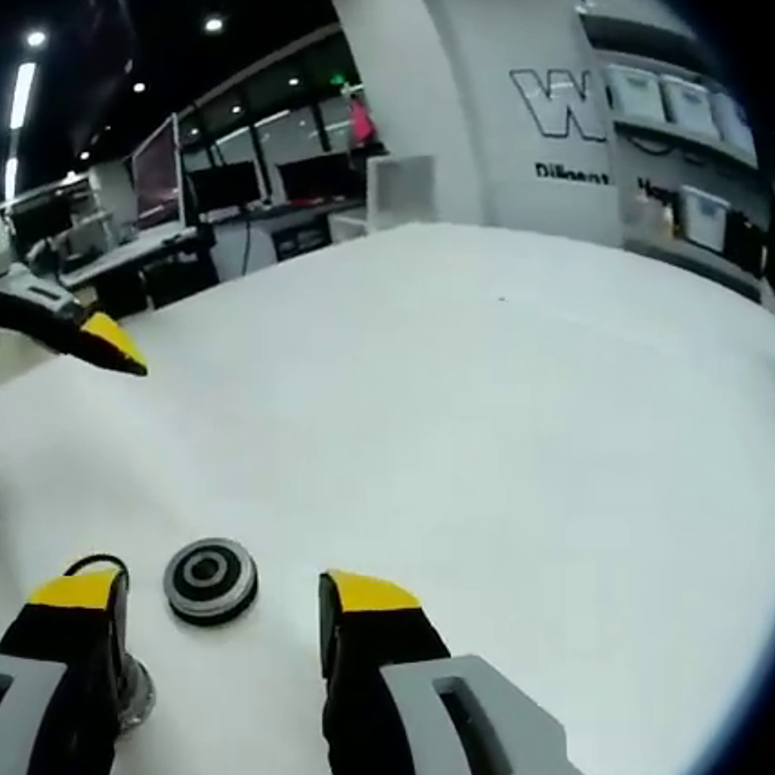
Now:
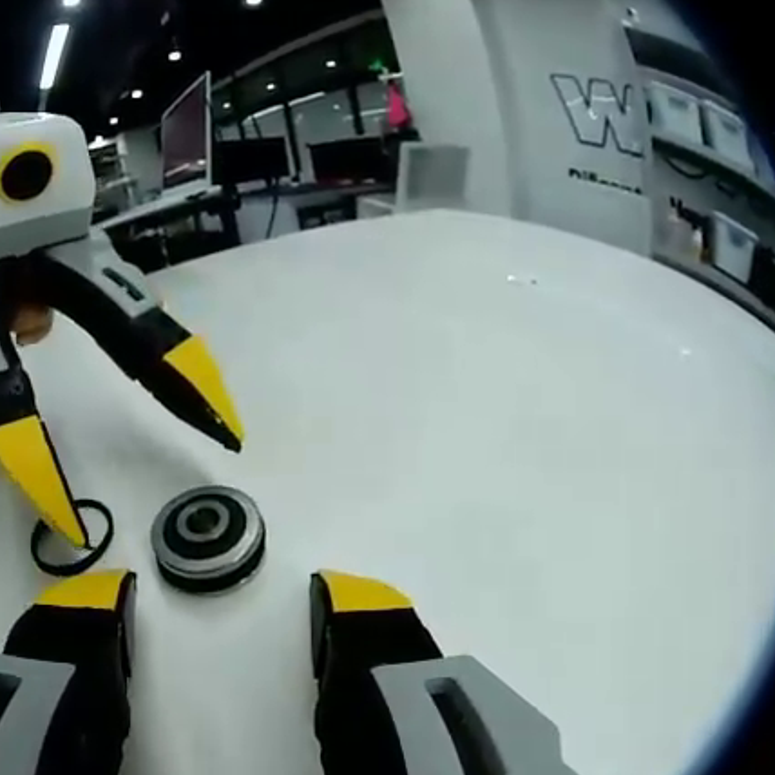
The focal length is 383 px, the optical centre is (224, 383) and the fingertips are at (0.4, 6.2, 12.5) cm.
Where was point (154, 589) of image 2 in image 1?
[168, 626]
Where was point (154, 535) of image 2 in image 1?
[166, 583]
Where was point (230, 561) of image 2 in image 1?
[230, 600]
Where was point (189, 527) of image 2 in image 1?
[194, 575]
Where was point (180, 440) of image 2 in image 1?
[176, 486]
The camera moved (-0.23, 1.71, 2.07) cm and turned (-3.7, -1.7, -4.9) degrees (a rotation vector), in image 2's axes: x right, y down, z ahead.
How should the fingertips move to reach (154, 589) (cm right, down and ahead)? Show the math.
In image 1: (168, 626)
Lens distortion: too large to triangulate
Estimated depth ≈ 13.2 cm
Right of the camera ≈ -2.7 cm
Down from the camera ≈ 8.0 cm
From the fingertips = (right, down, depth) − fingertips = (-2.7, 8.0, 13.2) − (0.4, 6.2, 12.5) = (-3.1, 1.8, 0.7) cm
Between the fingers? no
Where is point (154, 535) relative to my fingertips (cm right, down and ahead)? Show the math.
In image 1: (166, 583)
Lens distortion: too large to triangulate
Estimated depth ≈ 13.4 cm
Right of the camera ≈ -2.6 cm
Down from the camera ≈ 5.7 cm
From the fingertips = (right, down, depth) − fingertips = (-2.6, 5.7, 13.4) − (0.4, 6.2, 12.5) = (-3.0, -0.5, 0.9) cm
Between the fingers? maybe
